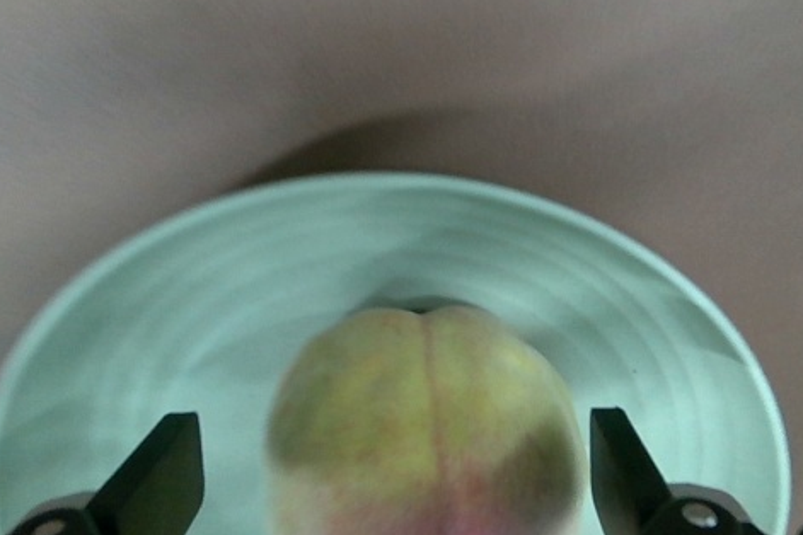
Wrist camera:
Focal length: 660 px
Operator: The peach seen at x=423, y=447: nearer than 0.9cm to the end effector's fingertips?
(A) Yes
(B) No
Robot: B
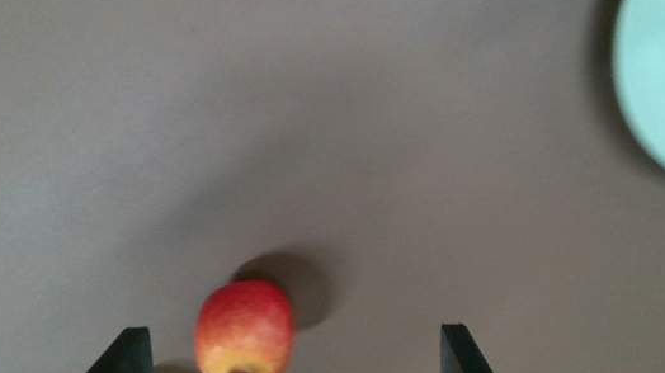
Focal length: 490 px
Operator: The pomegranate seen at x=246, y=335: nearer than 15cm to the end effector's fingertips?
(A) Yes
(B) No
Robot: B
